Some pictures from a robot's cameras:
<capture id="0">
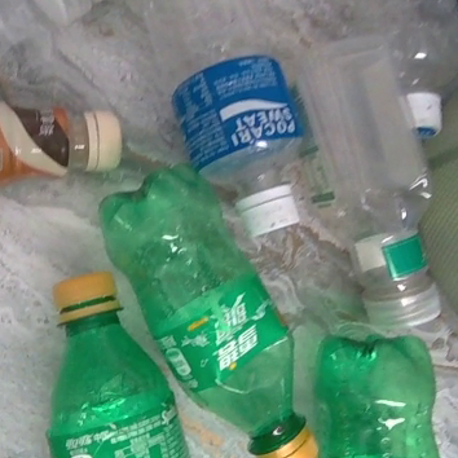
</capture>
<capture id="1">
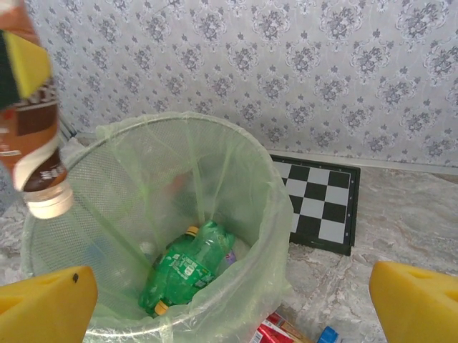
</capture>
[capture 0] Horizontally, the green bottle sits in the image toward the left.
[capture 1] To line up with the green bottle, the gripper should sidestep left.
